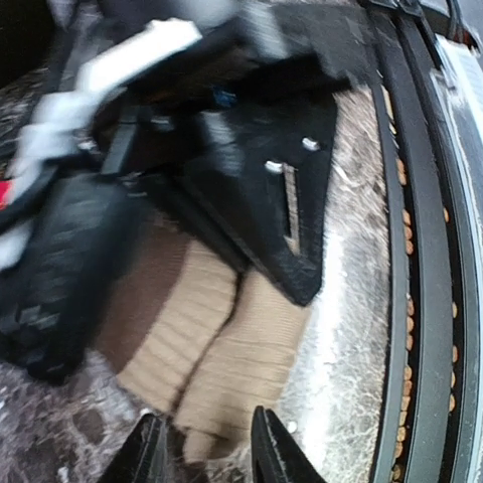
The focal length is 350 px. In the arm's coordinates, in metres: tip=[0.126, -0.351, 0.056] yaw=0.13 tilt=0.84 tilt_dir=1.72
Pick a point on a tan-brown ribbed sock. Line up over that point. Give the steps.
Tan-brown ribbed sock: at (242, 372)
Spot straight below the gripper: (210, 418)
Error right in the image ≈ 0.012 m
Error up in the image ≈ 0.017 m
Image right, in the arm's axes = (cos(yaw), sin(yaw)) = (cos(0.13), sin(0.13)) = (0.992, 0.130)
Image up, in the arm's axes = (-sin(yaw), cos(yaw)) = (-0.130, 0.992)
Move = error right · image right + error up · image up = 0.012 · (0.992, 0.130) + 0.017 · (-0.130, 0.992) = (0.010, 0.018) m
Goal = tip + move = (0.126, -0.351) + (0.010, 0.018) = (0.136, -0.333) m
Length of the move = √(0.010² + 0.018²) = 0.021 m
Already lined up (within 0.02 m)? 0.021 ≥ 0.02, so no
